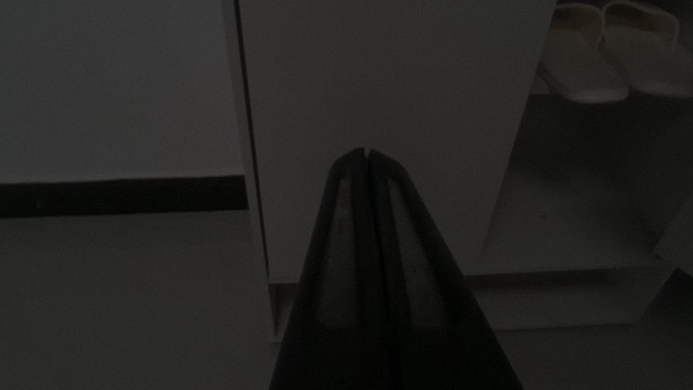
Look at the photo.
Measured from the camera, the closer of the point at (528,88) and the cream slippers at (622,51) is the point at (528,88).
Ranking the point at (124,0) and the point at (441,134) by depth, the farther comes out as the point at (124,0).
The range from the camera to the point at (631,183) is 69.5 centimetres.
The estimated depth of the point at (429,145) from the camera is 46.4 centimetres.
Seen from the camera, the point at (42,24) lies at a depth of 62.3 centimetres.
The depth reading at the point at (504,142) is 47.4 centimetres.
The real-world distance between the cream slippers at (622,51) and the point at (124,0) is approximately 55.8 centimetres.
